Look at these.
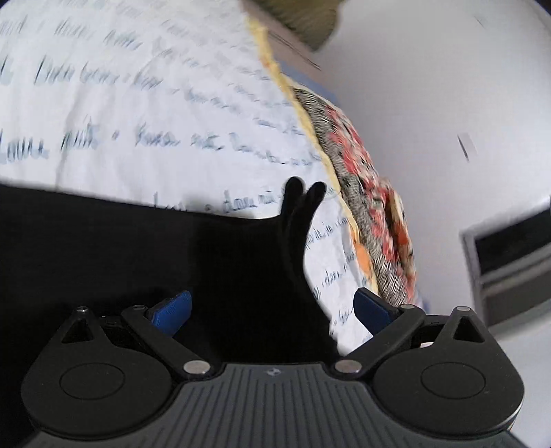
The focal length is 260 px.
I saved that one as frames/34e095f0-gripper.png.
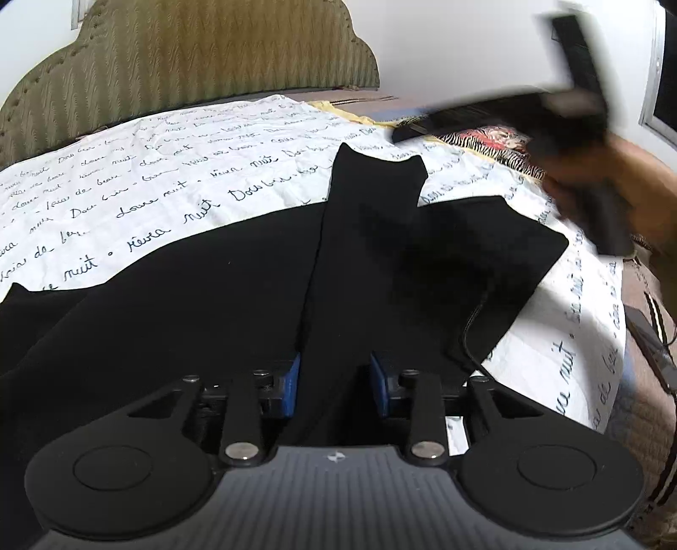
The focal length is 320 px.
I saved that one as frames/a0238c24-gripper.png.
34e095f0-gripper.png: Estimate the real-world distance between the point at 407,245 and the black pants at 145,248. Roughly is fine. 995 mm
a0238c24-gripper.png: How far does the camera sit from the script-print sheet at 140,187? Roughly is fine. Approximately 300 mm.
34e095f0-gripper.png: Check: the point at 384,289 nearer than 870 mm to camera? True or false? True
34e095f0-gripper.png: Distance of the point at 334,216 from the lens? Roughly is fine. Estimated at 450 mm.
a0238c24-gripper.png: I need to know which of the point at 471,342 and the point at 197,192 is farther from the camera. The more distant is the point at 197,192.
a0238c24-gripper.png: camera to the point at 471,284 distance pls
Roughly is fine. Depth: 220 mm.
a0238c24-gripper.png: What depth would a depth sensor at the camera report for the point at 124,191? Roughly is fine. Looks like 288 mm.
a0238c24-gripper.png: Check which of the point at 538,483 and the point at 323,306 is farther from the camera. Probably the point at 323,306.
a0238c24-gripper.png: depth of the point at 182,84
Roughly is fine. 878 mm from the camera.
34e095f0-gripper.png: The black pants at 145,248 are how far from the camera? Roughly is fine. It's roughly 146 mm from the lens.
